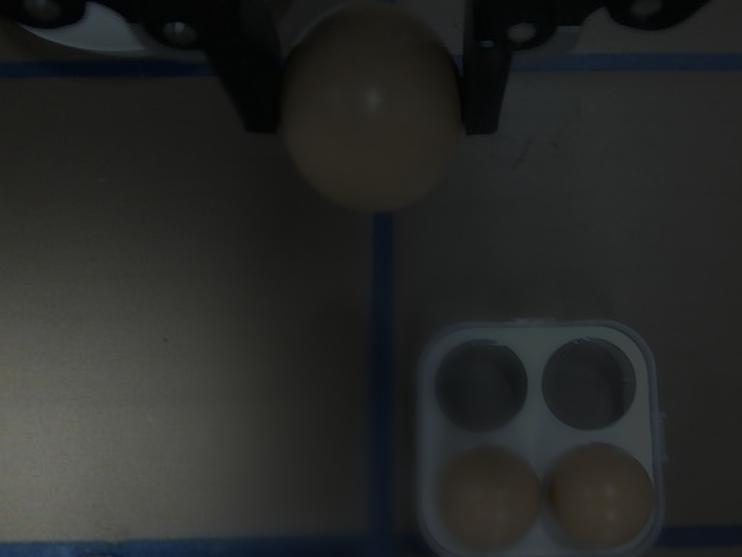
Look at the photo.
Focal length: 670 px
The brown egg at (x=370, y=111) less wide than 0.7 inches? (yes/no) no
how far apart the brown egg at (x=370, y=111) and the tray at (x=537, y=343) 7.0 inches
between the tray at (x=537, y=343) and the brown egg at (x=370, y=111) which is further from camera the tray
